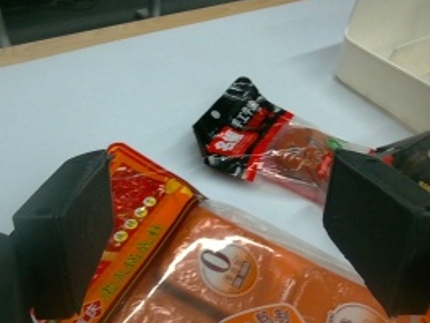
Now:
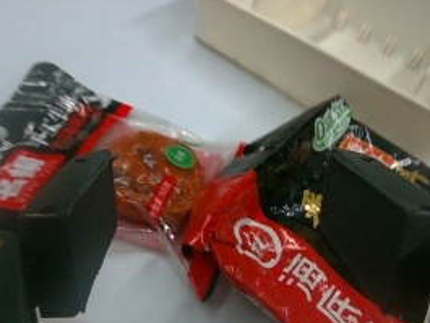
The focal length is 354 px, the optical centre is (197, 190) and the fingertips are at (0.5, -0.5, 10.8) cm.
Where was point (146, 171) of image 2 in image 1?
[313, 149]
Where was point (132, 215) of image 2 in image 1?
[303, 173]
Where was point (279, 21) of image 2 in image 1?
[409, 71]
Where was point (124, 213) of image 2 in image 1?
[296, 172]
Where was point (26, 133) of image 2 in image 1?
[230, 118]
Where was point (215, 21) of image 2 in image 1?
[356, 66]
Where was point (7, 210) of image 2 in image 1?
[227, 156]
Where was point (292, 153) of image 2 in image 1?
[413, 156]
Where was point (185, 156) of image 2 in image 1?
[337, 146]
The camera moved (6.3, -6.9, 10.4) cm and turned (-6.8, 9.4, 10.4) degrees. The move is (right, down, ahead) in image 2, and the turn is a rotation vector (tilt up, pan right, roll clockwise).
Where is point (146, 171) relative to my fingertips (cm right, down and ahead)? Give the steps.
In image 1: (313, 149)
Lens distortion: small
With the camera's turn undone = (313, 149) rotated by (6.8, -9.4, -10.4) degrees = (241, 93)
Parallax in x = 241 - 146 = 95 px
Pixels from centre = 241 - 197 = 44 px
Depth = (focal length * move right - pixels from centre * move ahead) / parallax = (354 * 6.3 - 44 * 10.4) / 95 = (2230.2 - 457.6) / 95 = 1772.6 / 95 = 18.7 cm
Right of the camera = (x - centre x) * depth / focal length = (146 - 197) * 18.7 / 354 = -2.7 cm
Down from the camera = (y - centre y) * depth / focal length = (171 - 190) * 18.7 / 354 = -1.0 cm
From the fingertips = (right, down, depth) - fingertips = (-2.7, -1.0, 18.7) - (0.5, -0.5, 10.8) = (-3.2, -0.5, 7.9) cm
Is that point where the fingertips would close? no
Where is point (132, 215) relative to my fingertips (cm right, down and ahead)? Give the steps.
In image 1: (303, 173)
Lens distortion: small
With the camera's turn undone = (303, 173) rotated by (6.8, -9.4, -10.4) degrees = (235, 118)
Parallax in x = 235 - 132 = 103 px
Pixels from centre = 235 - 197 = 38 px
Depth = (focal length * move right - pixels from centre * move ahead) / parallax = (354 * 6.3 - 38 * 10.4) / 103 = (2230.2 - 395.2) / 103 = 1835 / 103 = 17.8 cm
Right of the camera = (x - centre x) * depth / focal length = (132 - 197) * 17.8 / 354 = -3.3 cm
Down from the camera = (y - centre y) * depth / focal length = (215 - 190) * 17.8 / 354 = 1.3 cm
From the fingertips = (right, down, depth) - fingertips = (-3.3, 1.3, 17.8) - (0.5, -0.5, 10.8) = (-3.8, 1.8, 7.0) cm
Is that point where the fingertips would close? no
